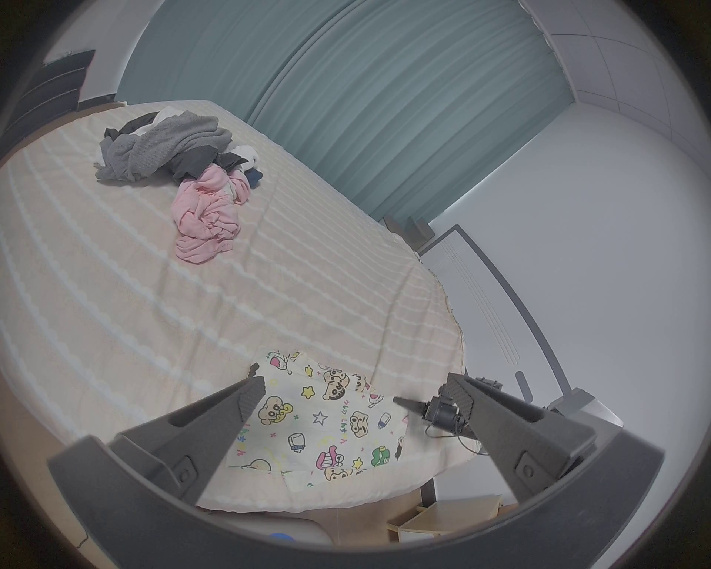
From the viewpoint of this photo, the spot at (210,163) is 32 centimeters away.
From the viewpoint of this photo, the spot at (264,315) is 35 centimeters away.
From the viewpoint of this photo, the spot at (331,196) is 106 centimeters away.
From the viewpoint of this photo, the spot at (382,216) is 175 centimeters away.
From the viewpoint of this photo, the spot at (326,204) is 93 centimeters away.
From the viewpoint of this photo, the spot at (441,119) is 109 centimeters away.
